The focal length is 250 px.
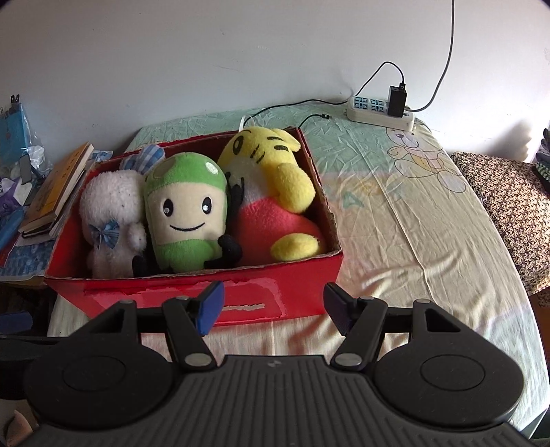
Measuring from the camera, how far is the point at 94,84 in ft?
1.665

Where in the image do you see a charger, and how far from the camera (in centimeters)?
(397,102), 49.2 centimeters

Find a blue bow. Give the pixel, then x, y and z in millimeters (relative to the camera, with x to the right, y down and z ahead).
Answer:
(106, 235), at (-162, 11, 208)

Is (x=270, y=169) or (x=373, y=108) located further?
(x=373, y=108)

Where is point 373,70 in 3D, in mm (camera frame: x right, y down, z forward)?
(263, -410, 565)

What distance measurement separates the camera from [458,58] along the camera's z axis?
49.2 cm

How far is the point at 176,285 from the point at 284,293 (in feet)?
0.313

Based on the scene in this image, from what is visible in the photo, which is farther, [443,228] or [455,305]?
[443,228]

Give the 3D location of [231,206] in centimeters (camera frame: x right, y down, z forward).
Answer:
(-4.2, -1.6, 24.2)

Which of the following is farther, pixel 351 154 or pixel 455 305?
pixel 351 154

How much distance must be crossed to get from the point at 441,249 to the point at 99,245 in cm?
44.4

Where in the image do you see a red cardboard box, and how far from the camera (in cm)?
(303, 289), 22.5 cm

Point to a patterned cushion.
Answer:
(516, 206)

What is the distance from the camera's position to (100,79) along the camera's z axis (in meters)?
0.503

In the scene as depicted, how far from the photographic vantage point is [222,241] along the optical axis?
202 mm

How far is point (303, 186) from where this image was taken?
0.219 metres

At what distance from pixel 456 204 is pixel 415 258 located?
168 mm

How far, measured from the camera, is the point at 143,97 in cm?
57.6

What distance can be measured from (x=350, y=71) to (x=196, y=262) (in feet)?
2.047

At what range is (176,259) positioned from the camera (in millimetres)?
202

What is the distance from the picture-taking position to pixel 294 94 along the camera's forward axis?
0.622 meters
